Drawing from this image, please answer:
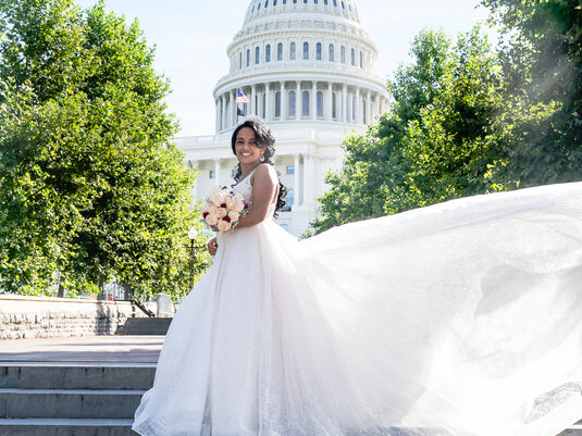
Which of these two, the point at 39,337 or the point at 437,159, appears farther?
the point at 437,159

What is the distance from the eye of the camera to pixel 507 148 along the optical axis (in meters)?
16.8

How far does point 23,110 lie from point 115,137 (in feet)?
11.3

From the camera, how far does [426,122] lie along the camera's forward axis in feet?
91.6

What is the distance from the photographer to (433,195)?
27949 millimetres

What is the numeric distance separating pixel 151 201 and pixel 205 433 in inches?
926

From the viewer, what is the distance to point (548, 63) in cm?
1572

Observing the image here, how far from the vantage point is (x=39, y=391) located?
18.6 ft

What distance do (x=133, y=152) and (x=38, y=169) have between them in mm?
4341

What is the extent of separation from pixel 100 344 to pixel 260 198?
9054 mm

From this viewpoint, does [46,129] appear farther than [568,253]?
Yes

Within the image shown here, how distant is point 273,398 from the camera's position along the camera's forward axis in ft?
14.5

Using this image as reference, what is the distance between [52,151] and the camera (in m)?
22.9

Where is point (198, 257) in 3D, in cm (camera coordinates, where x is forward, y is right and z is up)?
(3550, -430, -182)

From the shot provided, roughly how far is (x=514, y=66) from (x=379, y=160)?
73.9ft

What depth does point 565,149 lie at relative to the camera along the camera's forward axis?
15.4m

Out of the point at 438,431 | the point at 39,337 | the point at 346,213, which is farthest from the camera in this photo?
the point at 346,213

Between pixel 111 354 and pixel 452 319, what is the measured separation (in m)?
5.27

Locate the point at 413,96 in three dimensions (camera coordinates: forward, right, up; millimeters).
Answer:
(37195, 5920, 5873)

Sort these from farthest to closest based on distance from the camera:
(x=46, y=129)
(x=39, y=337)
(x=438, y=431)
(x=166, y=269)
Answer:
(x=166, y=269) → (x=46, y=129) → (x=39, y=337) → (x=438, y=431)

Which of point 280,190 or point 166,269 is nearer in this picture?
point 280,190

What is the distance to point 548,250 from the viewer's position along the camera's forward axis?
5.02 m

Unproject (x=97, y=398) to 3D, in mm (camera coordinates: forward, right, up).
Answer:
(5618, -1434, -1337)
